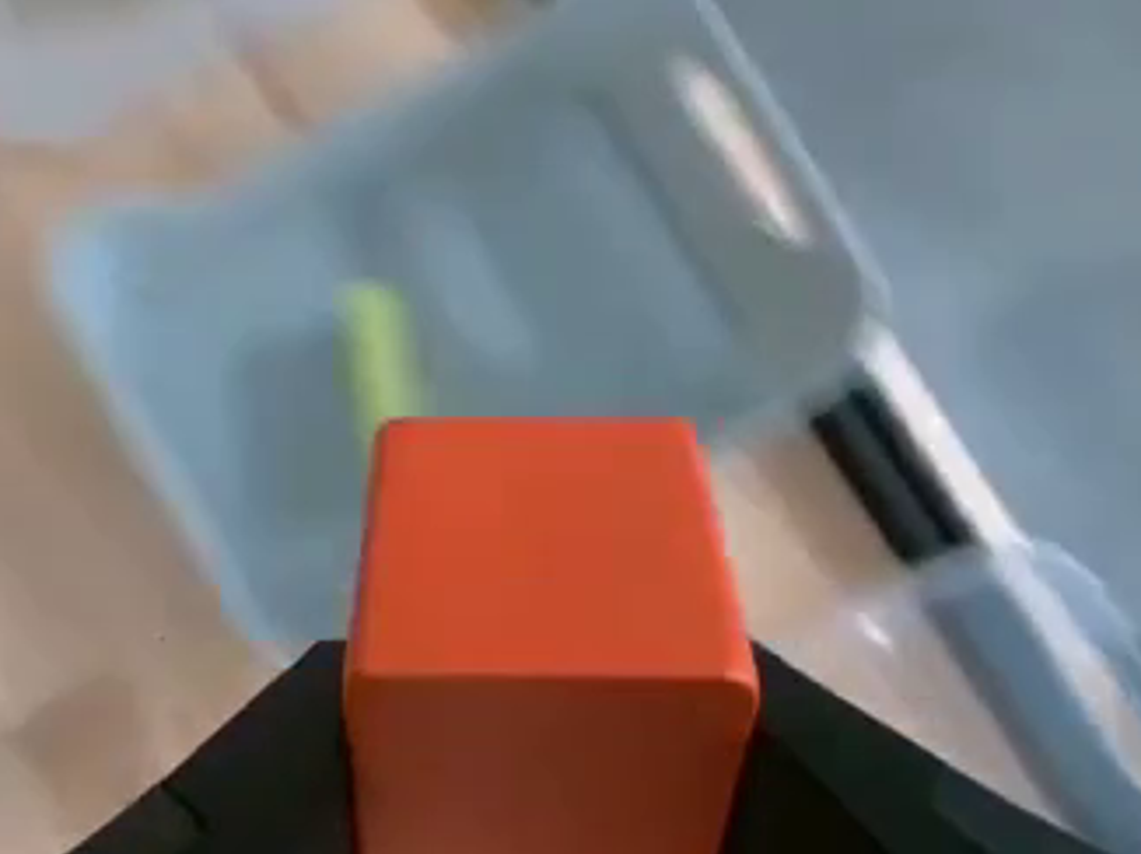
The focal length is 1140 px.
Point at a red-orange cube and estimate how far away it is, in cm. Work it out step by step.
Pixel: (547, 684)
Edges: (348, 659), (750, 659)
Size in the image = 750 - 348 = 402 px
Real size ≈ 3.0 cm
Distance from the camera = focal length × real size / size in the image = 1140 × 3.0 / 402 = 8.5 cm
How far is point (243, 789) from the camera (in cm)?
7.4
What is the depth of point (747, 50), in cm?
137.2
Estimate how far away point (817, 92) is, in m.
1.373
